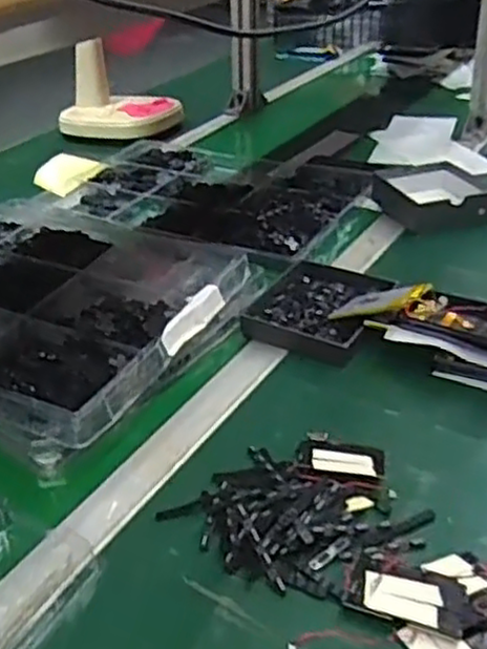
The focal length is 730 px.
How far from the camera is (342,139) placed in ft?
4.16

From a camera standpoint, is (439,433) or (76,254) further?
(76,254)

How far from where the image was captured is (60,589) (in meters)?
0.49

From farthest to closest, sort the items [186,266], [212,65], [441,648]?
1. [212,65]
2. [186,266]
3. [441,648]

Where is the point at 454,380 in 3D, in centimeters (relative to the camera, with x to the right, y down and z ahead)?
(17.9, 4.5, 69.9)

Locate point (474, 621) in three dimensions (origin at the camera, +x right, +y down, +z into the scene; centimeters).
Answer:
(12.9, 17.0, 48.5)

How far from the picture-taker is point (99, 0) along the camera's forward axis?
1.296ft

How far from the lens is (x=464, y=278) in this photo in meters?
0.87

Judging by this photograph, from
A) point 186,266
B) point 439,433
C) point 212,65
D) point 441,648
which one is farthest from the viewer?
point 212,65

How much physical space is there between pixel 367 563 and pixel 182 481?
14.6 cm

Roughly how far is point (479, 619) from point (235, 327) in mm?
347

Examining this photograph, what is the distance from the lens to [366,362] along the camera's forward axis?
70.5 cm

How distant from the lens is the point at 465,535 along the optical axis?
21.53 inches

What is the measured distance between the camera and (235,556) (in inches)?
20.19

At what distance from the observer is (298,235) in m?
0.92

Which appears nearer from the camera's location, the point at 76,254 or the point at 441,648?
the point at 441,648

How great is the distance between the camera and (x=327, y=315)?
76.1cm

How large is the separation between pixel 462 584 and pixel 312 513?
3.78 inches

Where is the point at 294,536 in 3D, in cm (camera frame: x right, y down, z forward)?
(2.9, 13.8, 52.1)

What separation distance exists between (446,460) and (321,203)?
45.6 cm

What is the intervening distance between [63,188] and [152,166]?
0.15 m

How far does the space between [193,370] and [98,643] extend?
0.972 ft

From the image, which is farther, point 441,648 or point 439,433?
point 439,433
